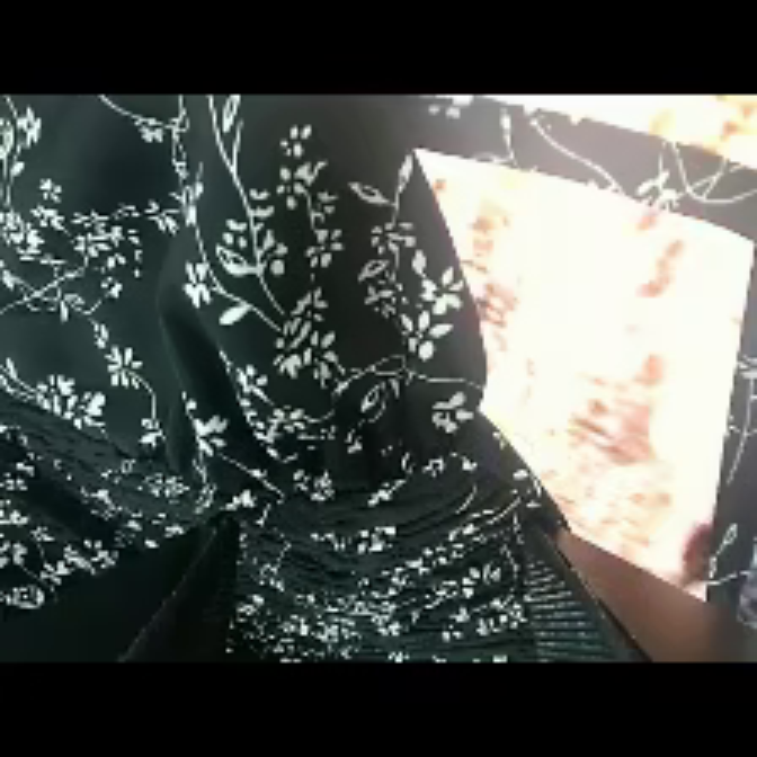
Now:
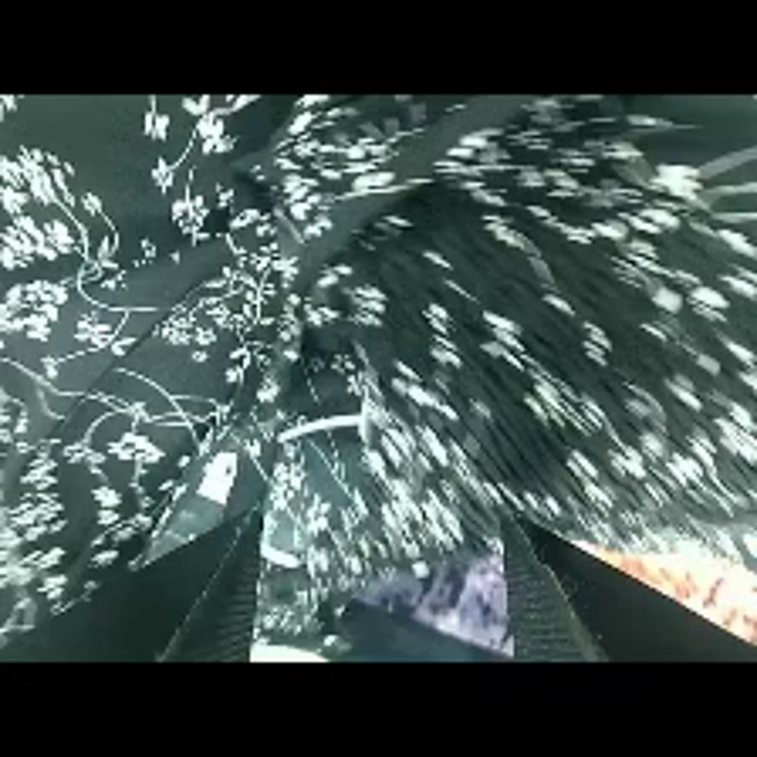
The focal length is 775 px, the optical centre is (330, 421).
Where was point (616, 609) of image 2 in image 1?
on the gripper
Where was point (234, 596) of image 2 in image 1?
on the gripper
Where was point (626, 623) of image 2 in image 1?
on the gripper
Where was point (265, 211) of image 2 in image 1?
moved
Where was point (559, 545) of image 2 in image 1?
on the gripper
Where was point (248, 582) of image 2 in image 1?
on the gripper
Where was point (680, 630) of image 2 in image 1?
on the gripper
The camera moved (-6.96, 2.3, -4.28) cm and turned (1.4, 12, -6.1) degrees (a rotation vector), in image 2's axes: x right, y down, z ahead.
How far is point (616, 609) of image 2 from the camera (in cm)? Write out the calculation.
Same point in image 1: it moves with the camera, so can't triangulate
Estimated depth: about 11.8 cm
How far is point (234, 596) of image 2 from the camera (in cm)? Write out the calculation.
Same point in image 1: it moves with the camera, so can't triangulate
Estimated depth: about 14.8 cm
